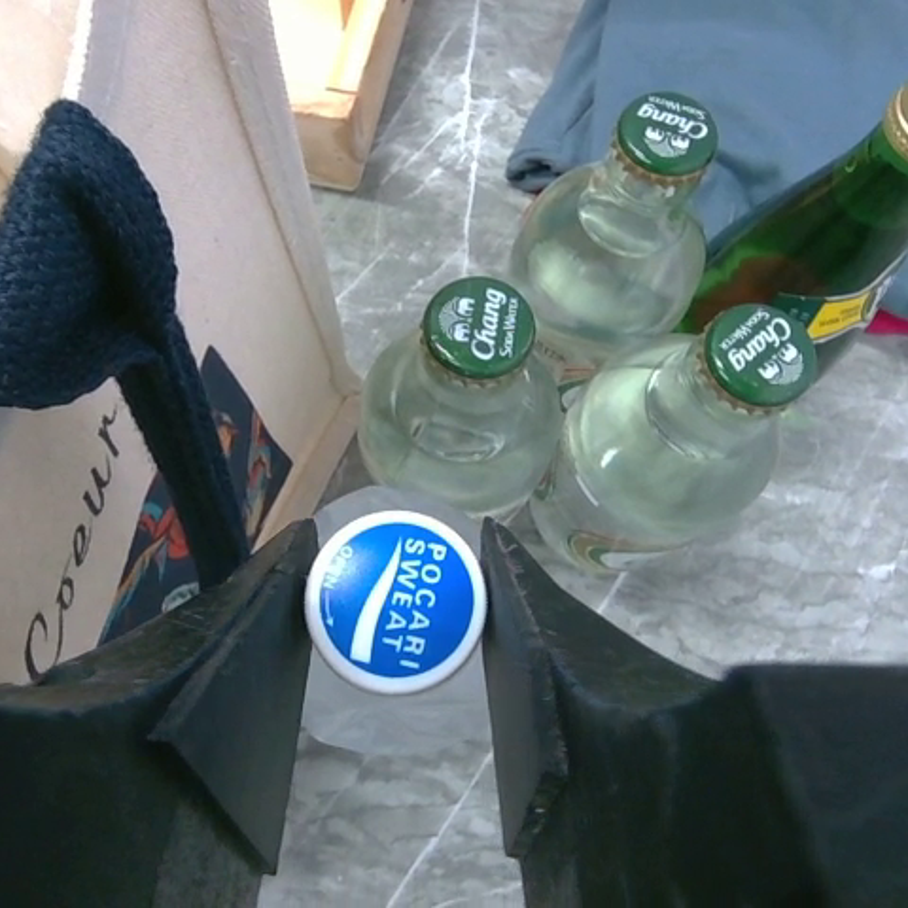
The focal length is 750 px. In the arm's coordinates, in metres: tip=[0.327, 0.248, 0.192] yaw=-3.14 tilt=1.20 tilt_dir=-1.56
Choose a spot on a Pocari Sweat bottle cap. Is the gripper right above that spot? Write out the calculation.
Pocari Sweat bottle cap: at (398, 596)
Where the gripper would land: (396, 541)
Gap right in the image ≈ 0.002 m
Gap up in the image ≈ -0.014 m
Image right, in the arm's axes = (cos(yaw), sin(yaw)) = (cos(-3.14), sin(-3.14)) = (-1.000, -0.002)
Image up, in the arm's axes = (-sin(yaw), cos(yaw)) = (0.002, -1.000)
Move = gap right × image right + gap up × image up = 0.002 × (-1.000, -0.002) + (-0.014) × (0.002, -1.000) = (-0.002, 0.014) m
Target = tip + move = (0.327, 0.248) + (-0.002, 0.014) = (0.325, 0.262) m
Distance to move = √((-0.002)² + 0.014²) = 0.014 m
Lined up (within 0.02 m)? 0.014 < 0.02, so yes
